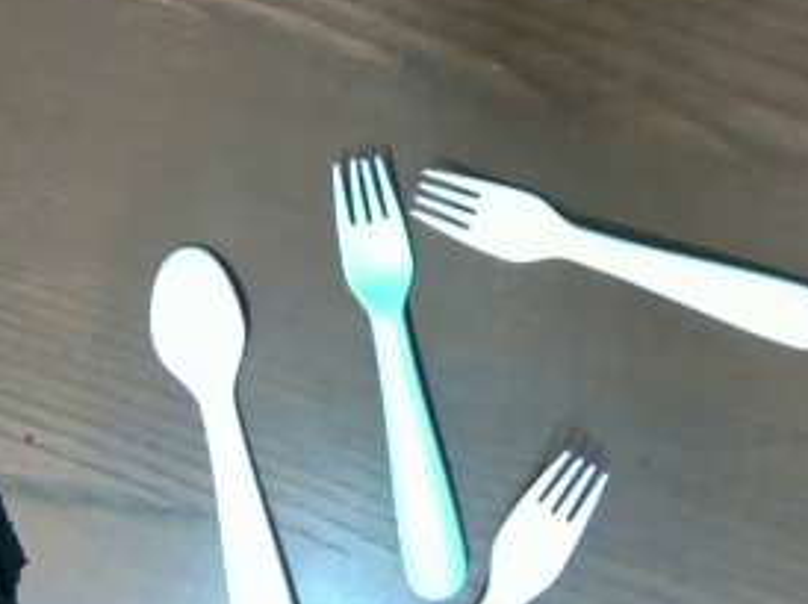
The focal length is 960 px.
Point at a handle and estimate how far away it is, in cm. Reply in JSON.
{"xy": [434, 561], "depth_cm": 34.1}
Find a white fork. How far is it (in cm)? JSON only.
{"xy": [476, 207], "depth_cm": 36.1}
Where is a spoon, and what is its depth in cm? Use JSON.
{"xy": [199, 331], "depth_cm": 35.5}
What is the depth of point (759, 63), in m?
0.370
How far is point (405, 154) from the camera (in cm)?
36.6
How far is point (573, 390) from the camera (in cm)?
35.3
